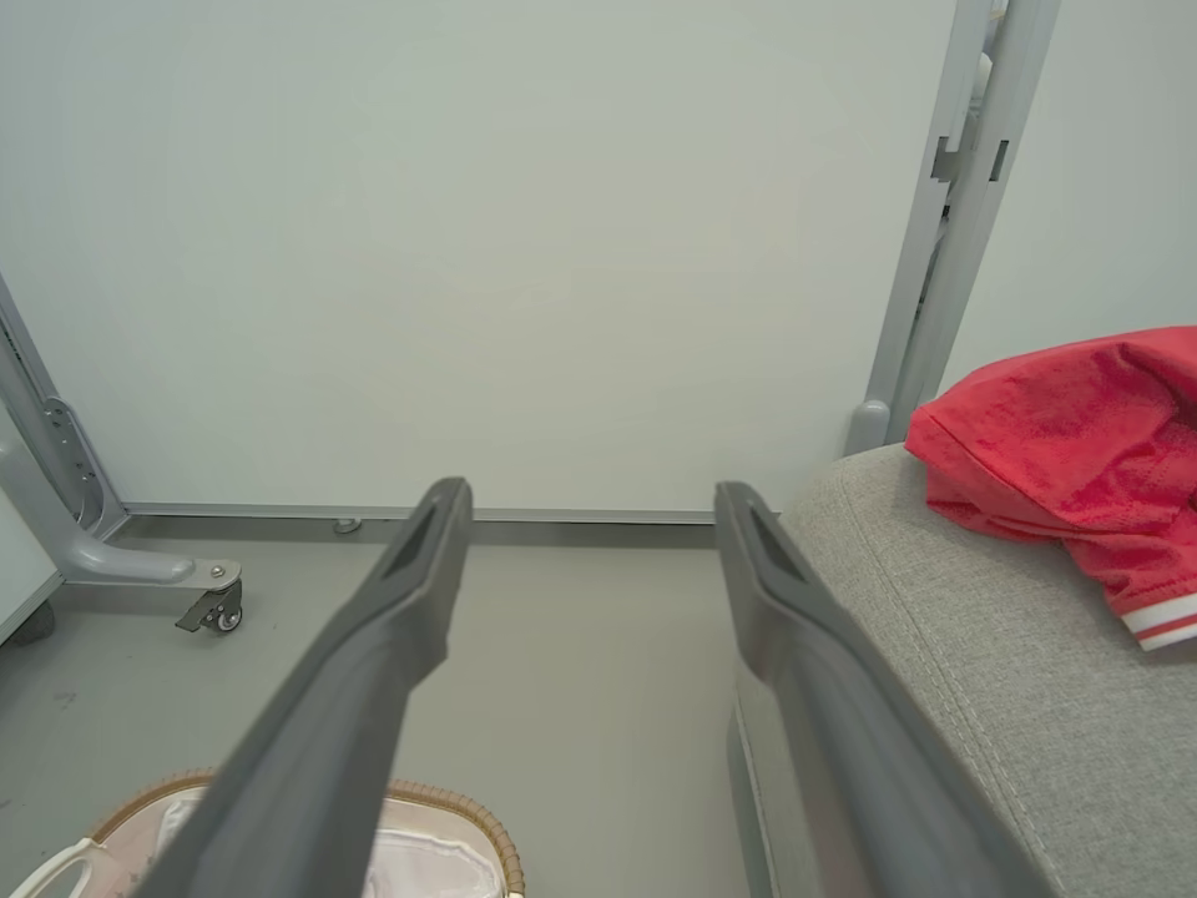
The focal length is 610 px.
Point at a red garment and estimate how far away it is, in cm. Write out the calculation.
Location: (1158, 462)
Edges: (1125, 334), (1162, 645)
Size in the image = √((1162 − 1125)² + (645 − 334)²) = 313 px
Real size ≈ 12.8 cm
Depth = focal length × real size ÷ size in the image = 610 × 12.8 ÷ 313 = 24.9 cm
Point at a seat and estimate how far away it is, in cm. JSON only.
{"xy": [1019, 699], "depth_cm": 24.5}
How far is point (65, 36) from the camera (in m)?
0.523
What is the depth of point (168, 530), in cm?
89.3
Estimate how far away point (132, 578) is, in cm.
69.5
